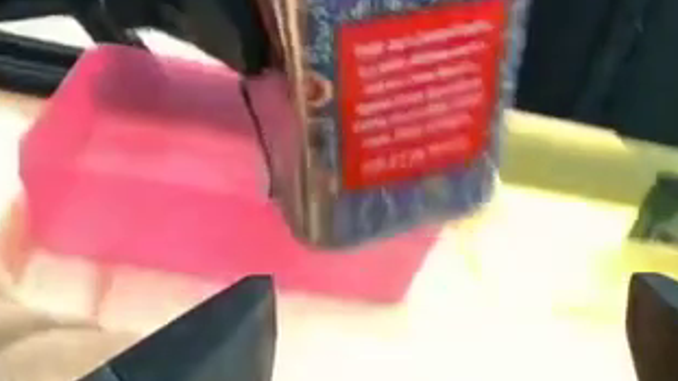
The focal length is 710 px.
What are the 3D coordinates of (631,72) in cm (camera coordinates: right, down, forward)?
(55.3, -22.2, 129.8)

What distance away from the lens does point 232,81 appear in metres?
0.566

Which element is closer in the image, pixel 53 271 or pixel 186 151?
pixel 53 271

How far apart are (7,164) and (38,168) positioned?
0.386 ft

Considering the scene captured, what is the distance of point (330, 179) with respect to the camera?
0.119m

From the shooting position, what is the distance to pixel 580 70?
1.348 m

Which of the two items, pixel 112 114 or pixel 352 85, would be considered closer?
pixel 352 85

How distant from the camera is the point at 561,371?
0.444 metres

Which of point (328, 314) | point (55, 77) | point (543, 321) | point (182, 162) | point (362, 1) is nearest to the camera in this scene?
point (362, 1)

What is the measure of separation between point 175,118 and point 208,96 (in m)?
0.033

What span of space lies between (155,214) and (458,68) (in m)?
0.327

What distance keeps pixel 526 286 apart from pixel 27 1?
401mm

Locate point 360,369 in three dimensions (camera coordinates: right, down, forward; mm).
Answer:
(13, 102, 406)

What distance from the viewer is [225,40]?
14.6cm

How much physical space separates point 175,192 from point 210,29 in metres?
0.262

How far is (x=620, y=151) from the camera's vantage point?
25.23 inches

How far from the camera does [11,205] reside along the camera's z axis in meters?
0.460

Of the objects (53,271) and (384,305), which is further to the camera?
(384,305)

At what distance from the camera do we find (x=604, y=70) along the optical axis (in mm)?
1306

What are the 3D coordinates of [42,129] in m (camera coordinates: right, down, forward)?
(-0.174, -0.036, 0.426)

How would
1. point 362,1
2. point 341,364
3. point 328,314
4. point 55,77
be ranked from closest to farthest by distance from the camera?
1. point 362,1
2. point 341,364
3. point 328,314
4. point 55,77

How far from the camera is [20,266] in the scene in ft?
1.357

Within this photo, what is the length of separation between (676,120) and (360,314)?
1110 mm
